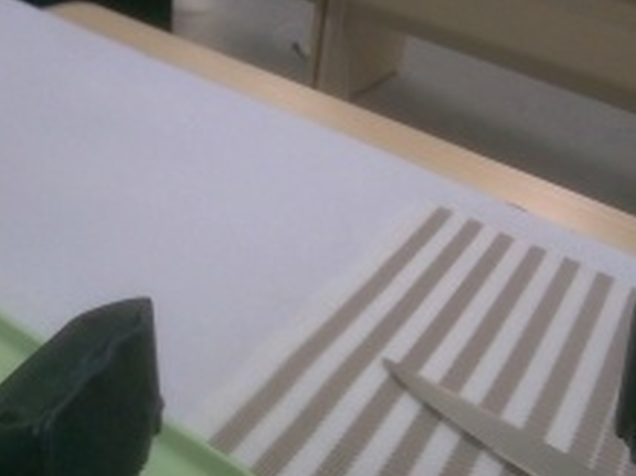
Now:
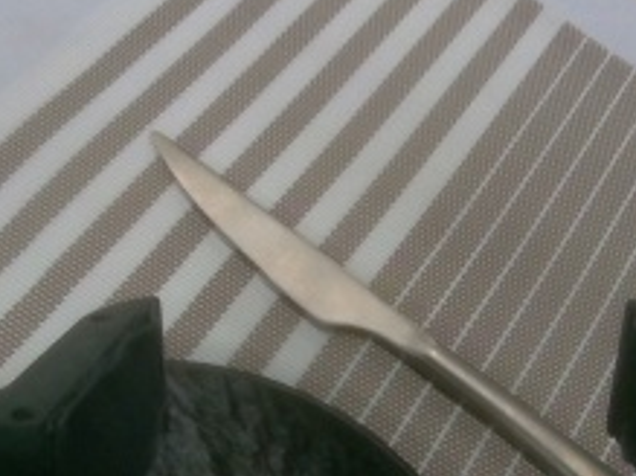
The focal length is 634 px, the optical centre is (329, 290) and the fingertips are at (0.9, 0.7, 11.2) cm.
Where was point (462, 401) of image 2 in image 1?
out of view
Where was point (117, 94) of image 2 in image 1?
[351, 336]
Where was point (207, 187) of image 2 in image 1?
[431, 391]
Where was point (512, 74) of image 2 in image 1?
[611, 319]
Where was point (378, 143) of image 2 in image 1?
[537, 362]
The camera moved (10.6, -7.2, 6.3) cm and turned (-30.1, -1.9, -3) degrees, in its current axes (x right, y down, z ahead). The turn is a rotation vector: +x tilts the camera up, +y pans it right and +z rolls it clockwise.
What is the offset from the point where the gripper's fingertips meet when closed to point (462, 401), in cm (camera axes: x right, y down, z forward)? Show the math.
Same point in image 1: out of view, so can't triangulate
Estimated depth ≈ 21.7 cm
Right of the camera = (x - centre x) · depth / focal length = (462 - 329) · 21.7 / 634 = 4.6 cm
Down from the camera = (y - centre y) · depth / focal length = (401 - 290) · 21.7 / 634 = 3.8 cm
Offset = (right, down, depth) - fingertips = (4.6, 3.8, 21.7) - (0.9, 0.7, 11.2) = (3.7, 3.1, 10.5) cm
Between the fingers? no
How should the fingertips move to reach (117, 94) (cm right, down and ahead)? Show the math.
Same point in image 1: (351, 336)
Lens distortion: small
Corrected for the turn = (351, 336) rotated by (30.1, 1.9, 3) degrees = (383, -17)
Shift in x = 383 - 117 = 266 px
Pixels from centre = 383 - 329 = 54 px
Depth = (focal length · move right - pixels from centre · move ahead) / shift = (634 · 10.6 - 54 · 6.3) / 266 = (6720.4 - 340.2) / 266 = 6380.2 / 266 = 24.0 cm
Right of the camera = (x - centre x) · depth / focal length = (117 - 329) · 24.0 / 634 = -8.0 cm
Down from the camera = (y - centre y) · depth / focal length = (94 - 290) · 24.0 / 634 = -7.4 cm
Offset = (right, down, depth) - fingertips = (-8.0, -7.4, 24.0) - (0.9, 0.7, 11.2) = (-8.9, -8.1, 12.8) cm
Between the fingers? no
